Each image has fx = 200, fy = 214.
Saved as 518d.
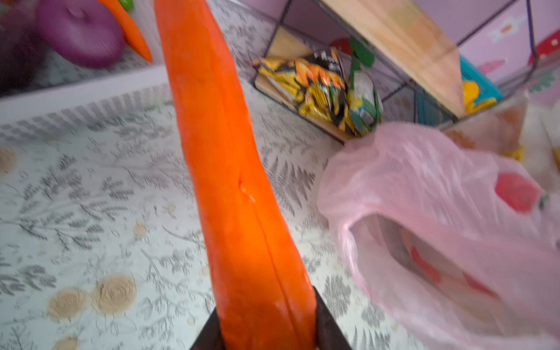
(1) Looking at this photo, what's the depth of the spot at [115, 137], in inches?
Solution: That's 9.9 inches.
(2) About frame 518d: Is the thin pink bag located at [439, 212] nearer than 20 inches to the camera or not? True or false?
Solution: True
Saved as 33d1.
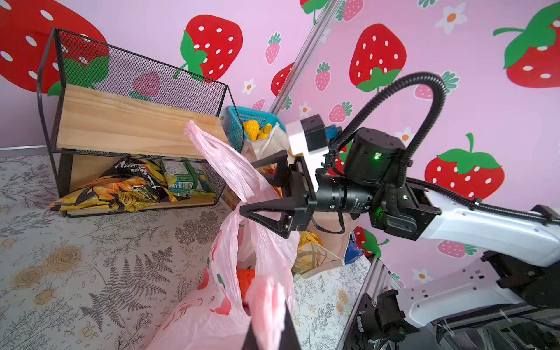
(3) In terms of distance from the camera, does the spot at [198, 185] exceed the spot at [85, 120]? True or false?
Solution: True
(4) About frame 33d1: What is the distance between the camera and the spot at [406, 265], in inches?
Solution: Depth: 29.2 inches.
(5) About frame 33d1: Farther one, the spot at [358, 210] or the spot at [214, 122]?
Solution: The spot at [214, 122].
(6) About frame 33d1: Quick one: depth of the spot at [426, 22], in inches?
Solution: The depth is 21.9 inches.
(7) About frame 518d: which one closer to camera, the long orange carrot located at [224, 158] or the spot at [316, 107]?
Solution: The long orange carrot located at [224, 158] is nearer the lens.
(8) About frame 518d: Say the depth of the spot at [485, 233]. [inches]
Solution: The spot at [485, 233] sits about 6.9 inches away.
